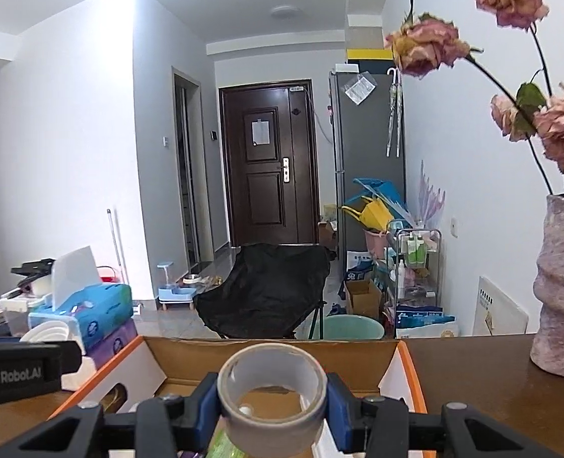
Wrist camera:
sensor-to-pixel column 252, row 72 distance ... 14.7ft
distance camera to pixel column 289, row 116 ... 15.1ft
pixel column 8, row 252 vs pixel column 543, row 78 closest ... pixel column 543, row 78
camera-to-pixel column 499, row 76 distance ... 3.5ft
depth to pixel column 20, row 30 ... 8.3ft
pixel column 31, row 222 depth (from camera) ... 9.2ft
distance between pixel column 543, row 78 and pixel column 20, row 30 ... 12.7ft
